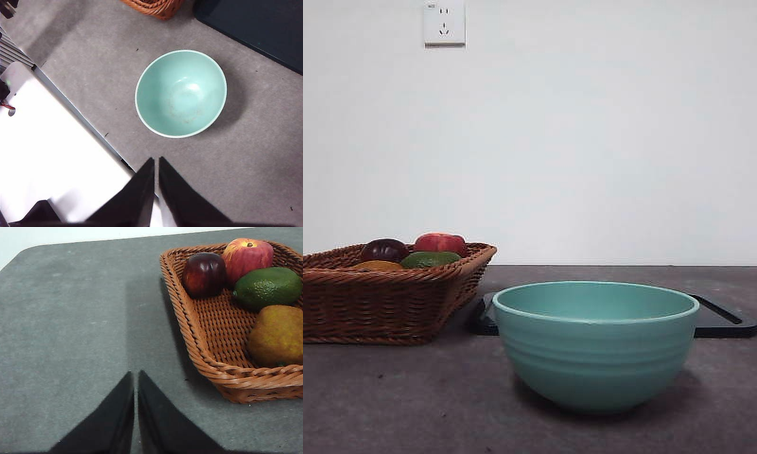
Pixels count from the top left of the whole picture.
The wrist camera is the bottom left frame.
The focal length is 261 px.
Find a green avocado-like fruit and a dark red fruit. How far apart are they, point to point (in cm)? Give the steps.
Green avocado-like fruit: pixel (268, 287), depth ≈ 31.8 cm
Dark red fruit: pixel (204, 274), depth ≈ 35.4 cm
Difference in the image plane ≈ 7.2 cm
Depth difference = 35.4 - 31.8 = 3.6 cm
Total distance = sqrt(difference in the image plane^2 + depth difference^2) = sqrt(7.2^2 + 3.6^2) = 8.0 cm
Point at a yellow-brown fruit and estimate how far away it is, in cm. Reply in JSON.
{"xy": [281, 335], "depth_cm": 24.1}
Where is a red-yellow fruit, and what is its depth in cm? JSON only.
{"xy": [247, 258], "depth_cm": 35.7}
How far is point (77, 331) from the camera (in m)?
0.357
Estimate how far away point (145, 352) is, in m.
0.311
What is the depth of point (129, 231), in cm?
68.8
